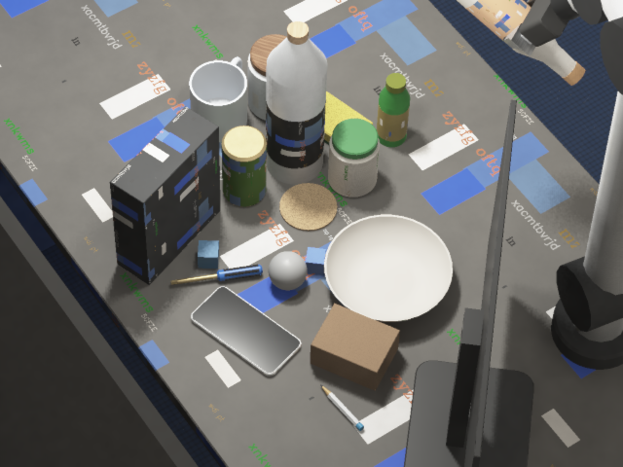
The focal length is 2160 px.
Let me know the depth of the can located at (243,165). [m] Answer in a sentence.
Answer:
The camera is separated from the can located at (243,165) by 3.16 m.
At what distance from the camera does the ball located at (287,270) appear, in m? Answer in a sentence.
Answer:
The photo places the ball located at (287,270) at a depth of 3.12 m.
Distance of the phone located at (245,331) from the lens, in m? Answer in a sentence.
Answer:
From the lens, the phone located at (245,331) is about 3.11 m away.
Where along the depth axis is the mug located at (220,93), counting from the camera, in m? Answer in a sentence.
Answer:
The mug located at (220,93) appears at a camera distance of 3.35 m.
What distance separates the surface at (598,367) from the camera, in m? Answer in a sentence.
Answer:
The z-distance from the camera to the surface at (598,367) is 3.09 m.
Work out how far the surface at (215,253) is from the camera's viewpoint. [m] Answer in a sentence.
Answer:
The distance from the camera to the surface at (215,253) is 3.16 m.
